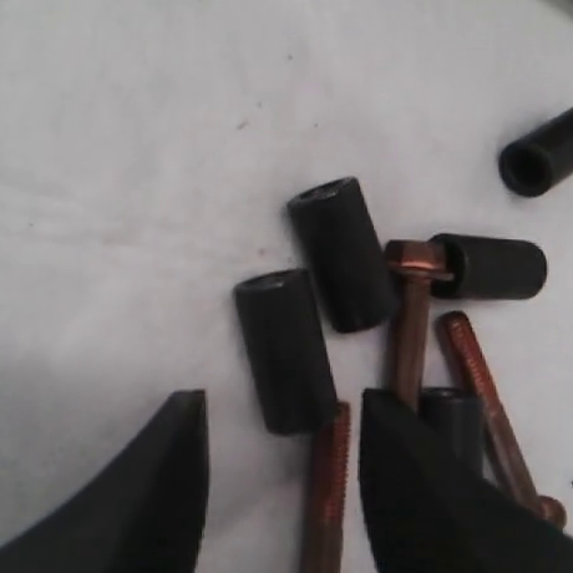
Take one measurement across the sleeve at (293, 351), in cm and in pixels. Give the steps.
Physical size ≈ 1.8 cm
Edge pixels: (249, 361), (326, 345)
Apparent size = √((326 - 249)² + (361 - 345)²) = 79 px
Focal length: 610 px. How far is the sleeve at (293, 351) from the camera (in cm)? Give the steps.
Depth = focal length · physical size / apparent size = 610 · 1.8 / 79 = 13.9 cm
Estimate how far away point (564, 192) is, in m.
0.206
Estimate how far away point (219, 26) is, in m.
0.141
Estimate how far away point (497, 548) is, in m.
0.067
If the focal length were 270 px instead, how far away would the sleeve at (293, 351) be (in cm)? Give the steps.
Depth = focal length · physical size / apparent size = 270 · 1.8 / 79 = 6.2 cm
